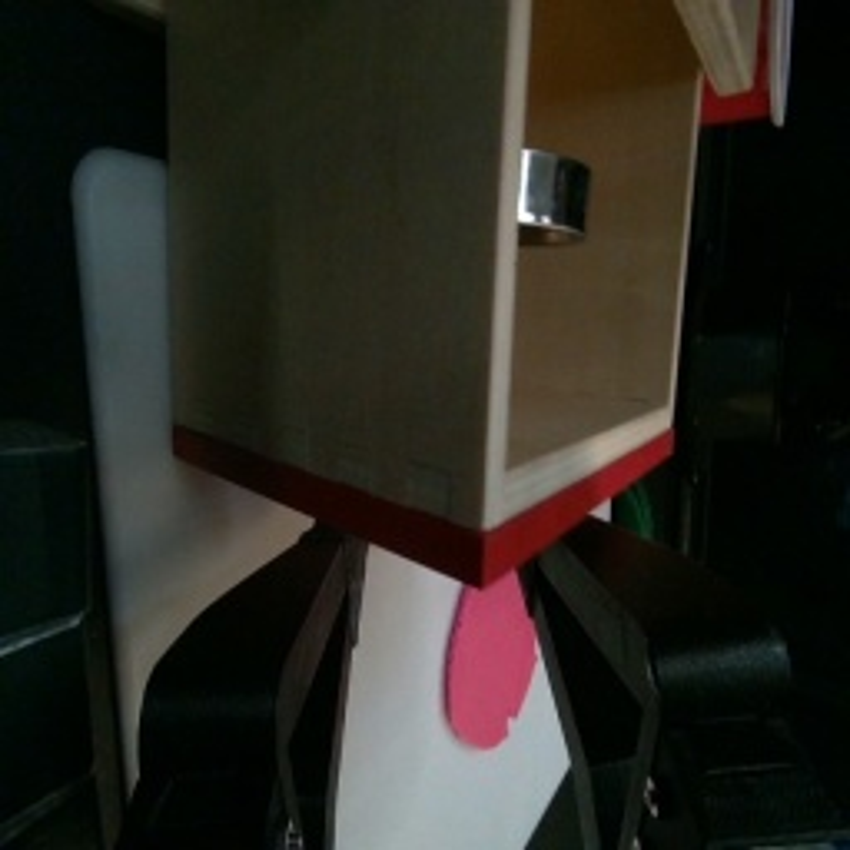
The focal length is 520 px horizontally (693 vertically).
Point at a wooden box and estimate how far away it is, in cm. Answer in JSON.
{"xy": [366, 343], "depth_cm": 7.6}
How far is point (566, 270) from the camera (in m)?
0.144
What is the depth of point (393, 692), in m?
0.177
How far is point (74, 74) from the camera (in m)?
0.093
